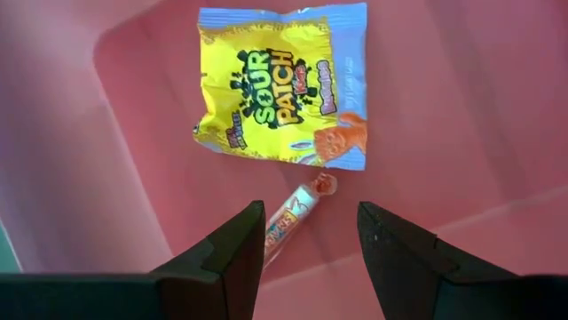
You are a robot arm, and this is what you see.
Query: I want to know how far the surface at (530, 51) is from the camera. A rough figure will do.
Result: 131 mm
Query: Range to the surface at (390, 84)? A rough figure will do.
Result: 142 mm
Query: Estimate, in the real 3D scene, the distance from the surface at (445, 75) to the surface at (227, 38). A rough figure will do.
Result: 107 mm
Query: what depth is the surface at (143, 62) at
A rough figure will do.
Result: 162 mm
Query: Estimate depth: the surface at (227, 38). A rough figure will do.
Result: 138 mm
